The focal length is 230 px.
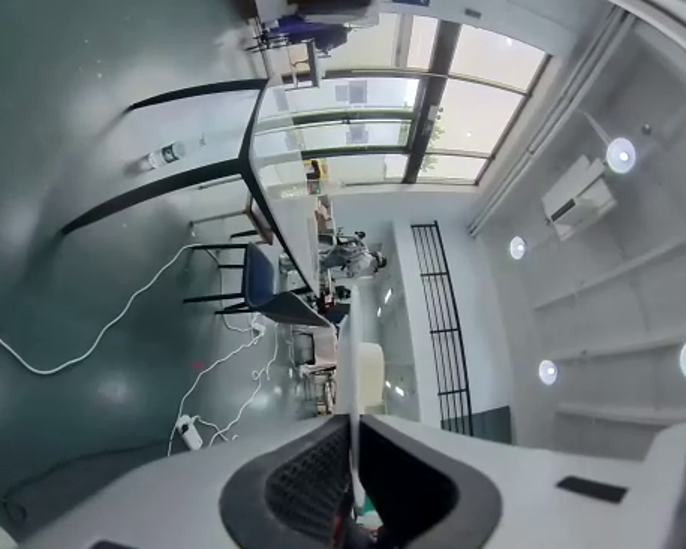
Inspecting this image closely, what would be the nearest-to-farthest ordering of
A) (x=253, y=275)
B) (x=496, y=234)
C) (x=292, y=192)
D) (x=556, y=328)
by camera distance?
(x=292, y=192) → (x=253, y=275) → (x=556, y=328) → (x=496, y=234)

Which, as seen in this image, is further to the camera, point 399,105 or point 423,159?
point 423,159

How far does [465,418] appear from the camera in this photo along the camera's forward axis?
15.013ft

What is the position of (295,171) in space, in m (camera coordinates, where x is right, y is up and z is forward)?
(-0.244, 0.539, 1.128)

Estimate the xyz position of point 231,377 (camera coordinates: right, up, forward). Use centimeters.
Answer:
(-89.8, -80.4, 158.2)

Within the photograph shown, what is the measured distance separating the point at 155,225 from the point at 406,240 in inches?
235.17

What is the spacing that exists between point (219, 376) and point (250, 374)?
1.735ft

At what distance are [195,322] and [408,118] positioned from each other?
4834mm

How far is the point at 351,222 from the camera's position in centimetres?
642.5

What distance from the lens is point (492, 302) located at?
18.302 feet

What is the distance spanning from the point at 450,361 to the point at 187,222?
589.0 centimetres

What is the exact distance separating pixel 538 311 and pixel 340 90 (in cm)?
708.7

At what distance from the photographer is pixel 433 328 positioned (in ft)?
17.770

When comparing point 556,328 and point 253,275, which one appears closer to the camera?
point 253,275

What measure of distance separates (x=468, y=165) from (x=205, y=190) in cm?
581.3

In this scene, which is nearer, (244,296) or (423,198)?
(244,296)

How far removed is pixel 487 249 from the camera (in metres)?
6.162

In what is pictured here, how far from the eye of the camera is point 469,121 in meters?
3.868

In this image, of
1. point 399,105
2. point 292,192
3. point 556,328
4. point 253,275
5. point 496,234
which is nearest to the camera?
point 292,192

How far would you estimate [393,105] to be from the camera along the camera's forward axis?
371.3cm

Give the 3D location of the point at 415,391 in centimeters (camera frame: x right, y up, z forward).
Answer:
(179.7, -286.9, 495.8)

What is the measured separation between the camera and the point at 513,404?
4.511m

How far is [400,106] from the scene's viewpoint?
372.7 centimetres
